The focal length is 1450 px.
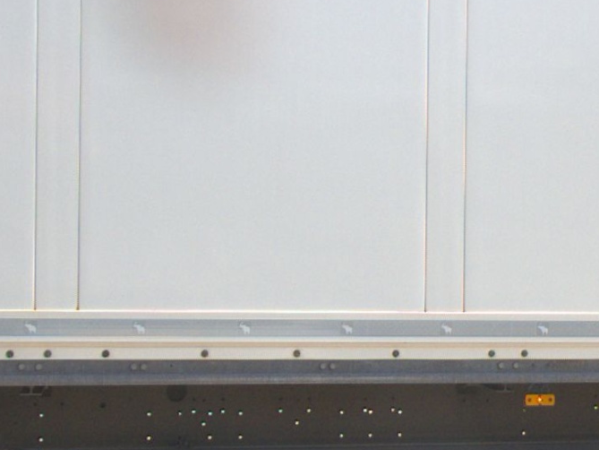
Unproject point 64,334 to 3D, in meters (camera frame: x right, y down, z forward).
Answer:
(-0.71, 0.32, 4.50)

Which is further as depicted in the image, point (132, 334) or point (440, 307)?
point (440, 307)

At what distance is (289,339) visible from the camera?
4.82 metres

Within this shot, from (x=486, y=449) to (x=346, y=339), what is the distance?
261 centimetres

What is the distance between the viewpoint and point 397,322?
182 inches

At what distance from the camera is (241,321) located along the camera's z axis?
4551mm

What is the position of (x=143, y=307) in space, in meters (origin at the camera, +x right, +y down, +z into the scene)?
(-0.51, 0.26, 4.85)

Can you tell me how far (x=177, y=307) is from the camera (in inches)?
191

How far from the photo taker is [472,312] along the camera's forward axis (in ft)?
16.2

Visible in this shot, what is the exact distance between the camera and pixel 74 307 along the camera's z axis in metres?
4.80

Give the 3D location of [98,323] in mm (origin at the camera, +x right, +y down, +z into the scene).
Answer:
(-615, 288, 4511)

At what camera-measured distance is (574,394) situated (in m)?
4.73

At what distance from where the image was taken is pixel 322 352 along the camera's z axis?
4.89 m

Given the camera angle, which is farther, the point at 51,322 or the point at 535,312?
the point at 535,312

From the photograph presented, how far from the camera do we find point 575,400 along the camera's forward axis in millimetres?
4730

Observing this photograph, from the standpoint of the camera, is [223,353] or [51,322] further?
[223,353]

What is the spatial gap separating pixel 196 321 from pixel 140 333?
0.57ft

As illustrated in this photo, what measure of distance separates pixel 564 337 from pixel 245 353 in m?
1.06

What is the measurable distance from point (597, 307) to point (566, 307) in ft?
0.38

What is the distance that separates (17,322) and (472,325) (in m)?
1.41

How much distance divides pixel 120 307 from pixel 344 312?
74cm
